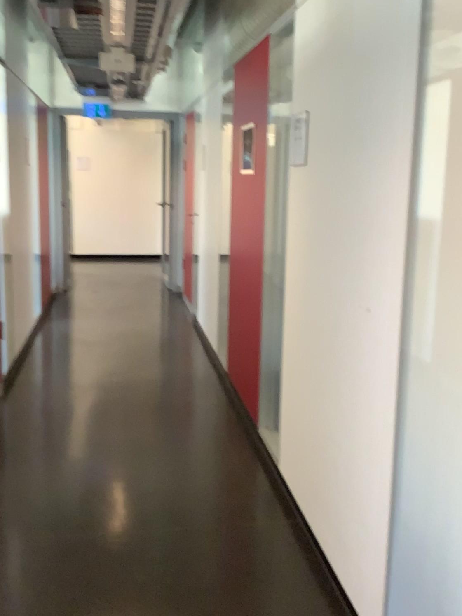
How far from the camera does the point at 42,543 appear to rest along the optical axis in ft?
8.60

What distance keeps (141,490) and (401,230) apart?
6.19 feet

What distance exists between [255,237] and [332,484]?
170cm

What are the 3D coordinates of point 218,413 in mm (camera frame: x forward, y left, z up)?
(4068, 75, -640)

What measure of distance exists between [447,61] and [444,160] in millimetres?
225

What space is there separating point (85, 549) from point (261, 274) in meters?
1.59

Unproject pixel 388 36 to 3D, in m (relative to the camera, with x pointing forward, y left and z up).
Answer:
(1.80, -0.43, 0.75)

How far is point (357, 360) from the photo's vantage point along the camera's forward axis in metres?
2.09

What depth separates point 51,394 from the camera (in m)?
4.29

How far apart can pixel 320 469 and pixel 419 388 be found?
0.91 meters

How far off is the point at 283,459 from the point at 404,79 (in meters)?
1.90

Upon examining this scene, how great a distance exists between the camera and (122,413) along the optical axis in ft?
13.2

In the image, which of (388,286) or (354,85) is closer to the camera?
(388,286)

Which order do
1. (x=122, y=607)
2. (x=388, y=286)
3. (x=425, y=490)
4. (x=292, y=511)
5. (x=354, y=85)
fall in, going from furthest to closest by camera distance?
1. (x=292, y=511)
2. (x=122, y=607)
3. (x=354, y=85)
4. (x=388, y=286)
5. (x=425, y=490)

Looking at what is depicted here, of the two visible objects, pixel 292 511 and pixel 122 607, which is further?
pixel 292 511

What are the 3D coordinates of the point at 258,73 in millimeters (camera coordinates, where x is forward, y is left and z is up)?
(3643, -156, 1309)

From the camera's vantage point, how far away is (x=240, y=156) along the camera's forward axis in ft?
13.3

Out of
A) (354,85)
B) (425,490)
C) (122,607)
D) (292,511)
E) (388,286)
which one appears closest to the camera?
(425,490)

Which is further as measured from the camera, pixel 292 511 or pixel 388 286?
pixel 292 511

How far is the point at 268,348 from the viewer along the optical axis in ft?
10.8

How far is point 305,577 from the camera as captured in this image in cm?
247

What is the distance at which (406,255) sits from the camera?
1747 mm

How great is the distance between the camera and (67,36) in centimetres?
416
